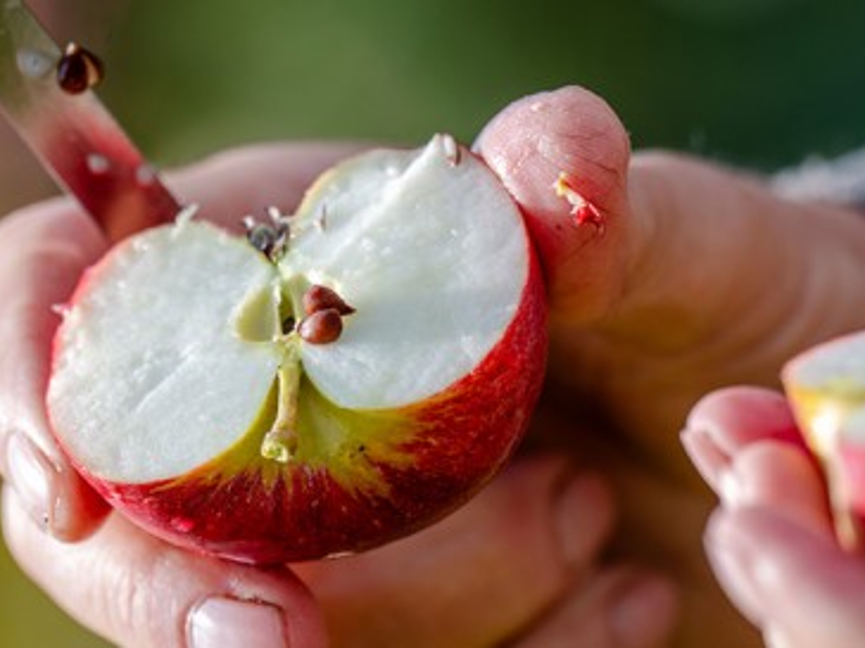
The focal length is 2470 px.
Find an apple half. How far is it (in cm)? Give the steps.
Position in the image: (310, 364)
Edge pixels: (67, 454), (538, 274)
Size in pixels = √((538 - 67)² + (454 - 274)²) = 504 px
True size ≈ 7.0 cm
Distance from the camera = focal length · true size / size in pixels = 2470 · 7.0 / 504 = 34.3 cm
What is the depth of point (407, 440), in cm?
33.6
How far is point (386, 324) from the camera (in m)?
0.343
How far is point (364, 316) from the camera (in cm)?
34.4
